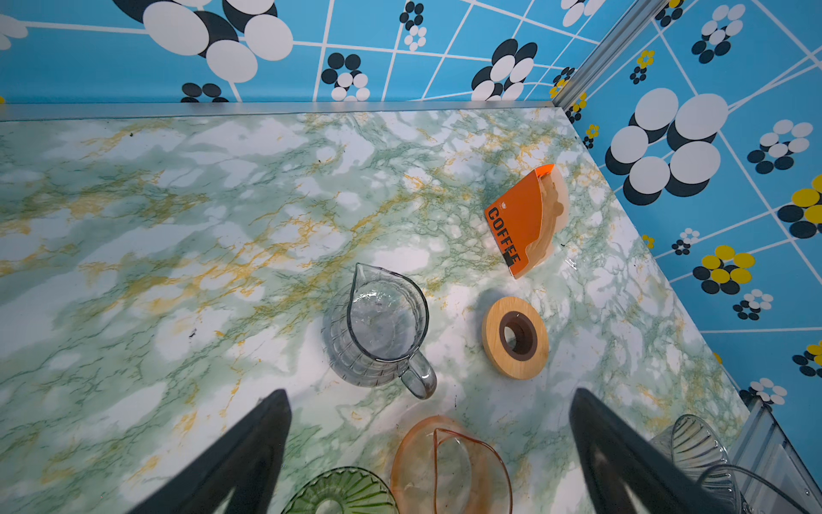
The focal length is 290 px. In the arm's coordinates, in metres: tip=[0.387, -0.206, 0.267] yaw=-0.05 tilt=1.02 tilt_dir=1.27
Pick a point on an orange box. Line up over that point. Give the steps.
Orange box: at (526, 216)
Where the gripper would land: (335, 407)
Gap right in the picture ≈ 0.225 m
Gap up in the picture ≈ 0.222 m
Picture right, in the arm's axes = (cos(yaw), sin(yaw)) = (cos(-0.05), sin(-0.05)) = (0.999, -0.050)
Picture up, in the arm's axes = (-sin(yaw), cos(yaw)) = (0.050, 0.999)
Move = gap right · picture right + gap up · picture up = 0.225 · (0.999, -0.050) + 0.222 · (0.050, 0.999) = (0.236, 0.211) m
New position = tip + move = (0.387, -0.206) + (0.236, 0.211) = (0.623, 0.005) m
Distance to move = √(0.236² + 0.211²) = 0.317 m
Lined up already (within 0.02 m)? 0.317 ≥ 0.02, so no
